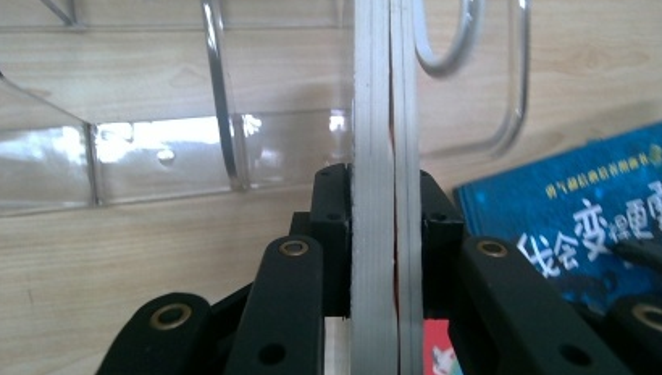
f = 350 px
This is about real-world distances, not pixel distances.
range point (29, 345) to point (289, 26) ... 0.24 meters
depth of point (267, 54) ... 0.22 meters
Euclidean point (622, 34)–point (267, 54) ... 0.29 meters
estimated 3D distance, point (553, 270) to point (26, 312) ... 0.32 meters
point (622, 34) depth value ... 0.29 meters
